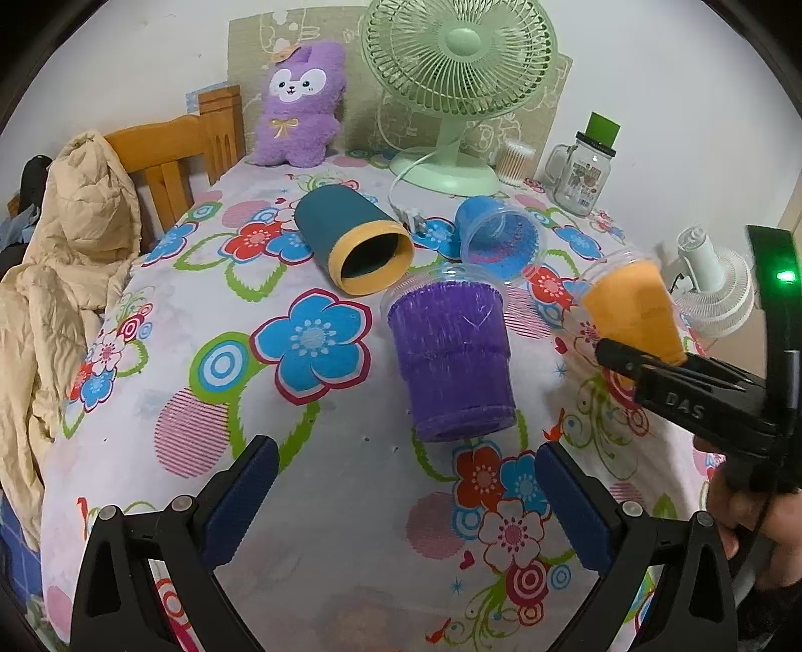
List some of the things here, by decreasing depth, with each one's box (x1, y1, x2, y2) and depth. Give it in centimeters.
- cotton swab container: [495, 139, 536, 186], 42.0 cm
- glass mason jar mug: [545, 132, 616, 216], 37.9 cm
- blue plastic cup: [455, 196, 546, 287], 27.8 cm
- orange plastic cup: [579, 249, 687, 365], 15.6 cm
- purple plastic cup: [381, 264, 516, 442], 14.9 cm

